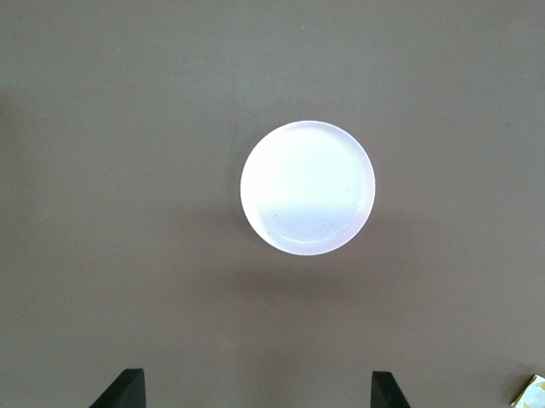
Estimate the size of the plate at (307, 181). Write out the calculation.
Real span ≈ 18.5 cm
Edge pixels: (307, 121), (307, 254)
Span in the image = 254 - 121 = 133 px
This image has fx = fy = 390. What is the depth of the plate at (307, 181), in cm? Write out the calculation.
Depth = focal length * real span / span in the image = 390 * 18.5 / 133 = 54.2 cm
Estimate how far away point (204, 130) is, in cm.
52.5
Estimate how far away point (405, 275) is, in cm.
58.3
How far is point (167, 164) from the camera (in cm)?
53.6
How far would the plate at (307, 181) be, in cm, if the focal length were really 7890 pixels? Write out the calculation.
Depth = focal length * real span / span in the image = 7890 * 18.5 / 133 = 1097.5 cm
